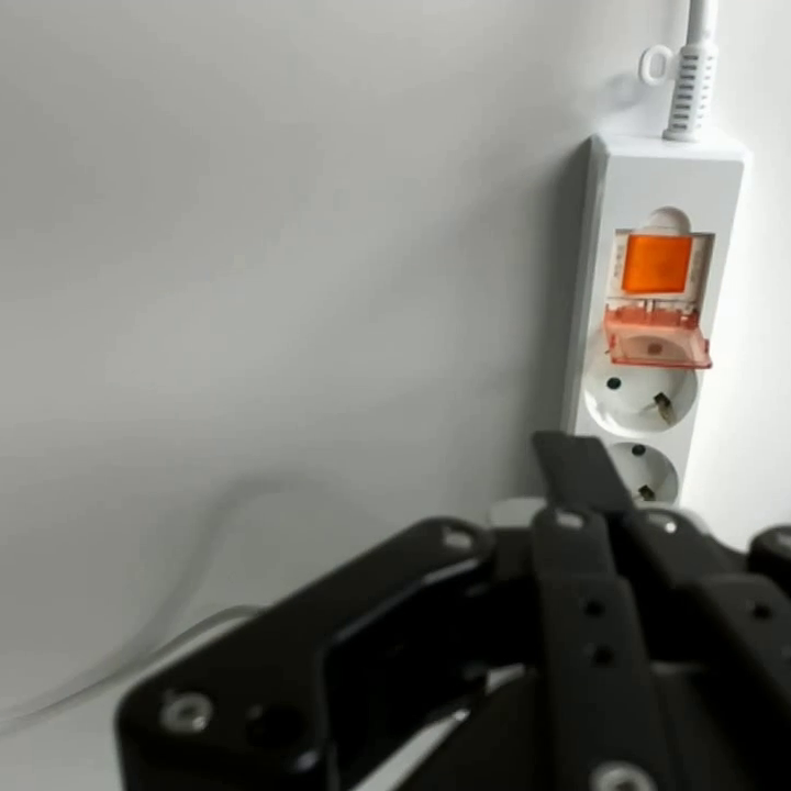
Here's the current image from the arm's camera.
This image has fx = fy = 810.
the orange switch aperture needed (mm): 21
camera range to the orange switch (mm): 271
